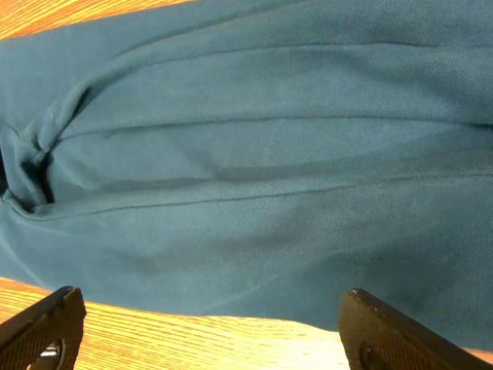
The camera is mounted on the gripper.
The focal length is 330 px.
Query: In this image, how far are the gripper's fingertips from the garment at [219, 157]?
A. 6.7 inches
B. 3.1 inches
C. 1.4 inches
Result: A
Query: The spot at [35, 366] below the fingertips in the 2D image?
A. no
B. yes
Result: B
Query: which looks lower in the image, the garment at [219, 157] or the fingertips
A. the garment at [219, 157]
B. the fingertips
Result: B
